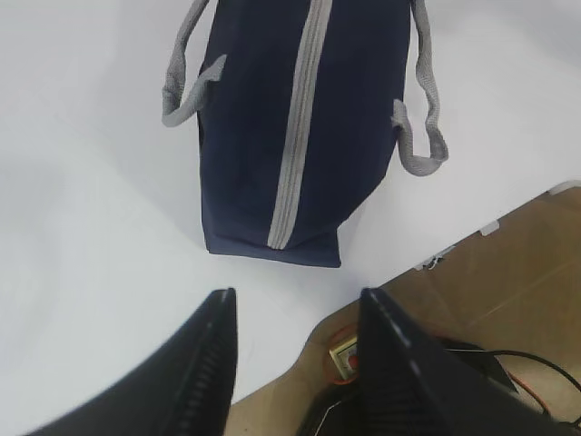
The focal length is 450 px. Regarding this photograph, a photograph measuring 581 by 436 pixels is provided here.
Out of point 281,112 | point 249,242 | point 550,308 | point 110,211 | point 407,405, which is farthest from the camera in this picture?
point 550,308

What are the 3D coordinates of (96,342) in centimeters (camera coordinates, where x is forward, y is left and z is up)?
(41.3, 17.8, -12.8)

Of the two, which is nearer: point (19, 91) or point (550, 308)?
point (19, 91)

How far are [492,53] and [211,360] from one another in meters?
0.56

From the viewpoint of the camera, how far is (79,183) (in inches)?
18.09

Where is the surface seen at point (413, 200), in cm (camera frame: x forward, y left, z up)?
(47.8, -13.1, 0.3)

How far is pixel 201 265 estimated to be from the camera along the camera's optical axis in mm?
441

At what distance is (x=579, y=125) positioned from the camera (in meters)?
0.52

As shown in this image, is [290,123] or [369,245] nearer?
[290,123]

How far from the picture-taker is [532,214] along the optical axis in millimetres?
1300

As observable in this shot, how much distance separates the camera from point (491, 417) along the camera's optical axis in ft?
0.21

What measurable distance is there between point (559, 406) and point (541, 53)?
40.93 inches

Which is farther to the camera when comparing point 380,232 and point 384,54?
point 380,232

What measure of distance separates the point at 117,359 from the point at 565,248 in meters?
1.28

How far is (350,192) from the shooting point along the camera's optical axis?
0.969 ft

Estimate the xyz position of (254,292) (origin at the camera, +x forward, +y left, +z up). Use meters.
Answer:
(0.437, 0.035, -0.088)

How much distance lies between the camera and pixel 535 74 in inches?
21.17

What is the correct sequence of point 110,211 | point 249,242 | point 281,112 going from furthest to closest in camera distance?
point 110,211 > point 249,242 > point 281,112

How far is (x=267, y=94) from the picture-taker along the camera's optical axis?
276 millimetres

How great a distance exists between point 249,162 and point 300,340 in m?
0.21

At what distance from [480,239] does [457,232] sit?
873 millimetres

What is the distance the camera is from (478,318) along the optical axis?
120.5 cm

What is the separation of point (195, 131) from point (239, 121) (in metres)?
0.22
